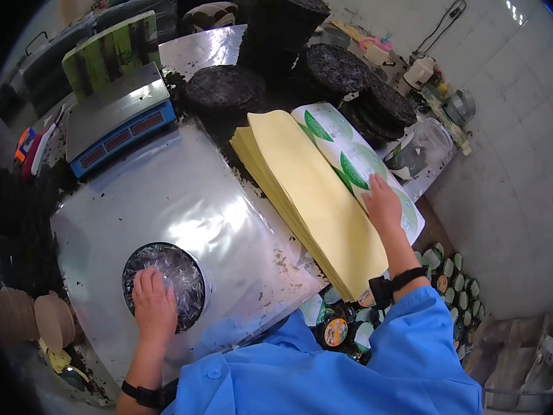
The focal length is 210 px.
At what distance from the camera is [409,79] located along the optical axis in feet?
2.914

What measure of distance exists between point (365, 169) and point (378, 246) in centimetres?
20.5

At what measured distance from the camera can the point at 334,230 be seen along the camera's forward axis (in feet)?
1.473

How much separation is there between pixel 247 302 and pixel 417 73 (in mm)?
1394

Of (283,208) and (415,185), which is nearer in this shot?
(283,208)

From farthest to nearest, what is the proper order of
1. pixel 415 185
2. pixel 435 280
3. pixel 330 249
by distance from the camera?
pixel 435 280 > pixel 415 185 > pixel 330 249

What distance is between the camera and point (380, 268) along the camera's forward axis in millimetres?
459

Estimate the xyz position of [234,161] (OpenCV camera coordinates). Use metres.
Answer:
(-0.107, -0.115, 0.521)

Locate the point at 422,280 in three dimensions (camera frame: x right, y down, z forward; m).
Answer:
(0.264, 0.135, 0.305)

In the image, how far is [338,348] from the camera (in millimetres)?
804

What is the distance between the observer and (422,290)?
0.936 ft

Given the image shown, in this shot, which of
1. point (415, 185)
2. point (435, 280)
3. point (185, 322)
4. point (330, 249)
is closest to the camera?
point (185, 322)

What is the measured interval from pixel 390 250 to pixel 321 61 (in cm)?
53.6

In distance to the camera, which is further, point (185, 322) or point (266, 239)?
point (266, 239)

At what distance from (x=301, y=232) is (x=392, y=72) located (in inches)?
46.15

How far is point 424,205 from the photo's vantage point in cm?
145.3

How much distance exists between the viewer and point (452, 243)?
4.222ft

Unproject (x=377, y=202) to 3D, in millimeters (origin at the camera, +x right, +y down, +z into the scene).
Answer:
(210, -10, 407)

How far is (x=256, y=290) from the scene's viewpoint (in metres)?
0.425

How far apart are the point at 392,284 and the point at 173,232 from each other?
0.476m

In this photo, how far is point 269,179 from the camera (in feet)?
1.523

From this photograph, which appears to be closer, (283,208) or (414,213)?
(283,208)

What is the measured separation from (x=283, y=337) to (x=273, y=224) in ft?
0.855
